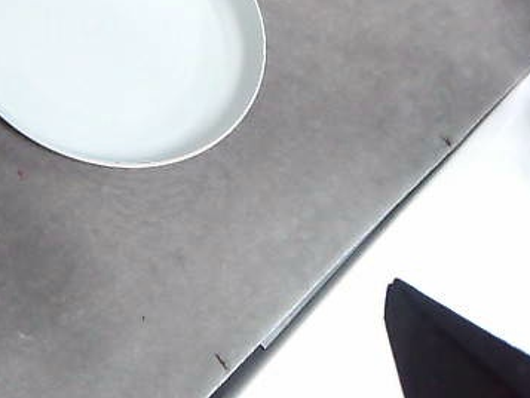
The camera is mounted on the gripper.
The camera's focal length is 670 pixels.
Input: How far to go forward till I'm level with the plate @ x=104, y=21 (cm)?
Output: Approximately 28.8 cm
Input: Is it a move to the right to line the TCP up with the plate @ x=104, y=21? Write 1 for yes and 0 for no.
Output: 0
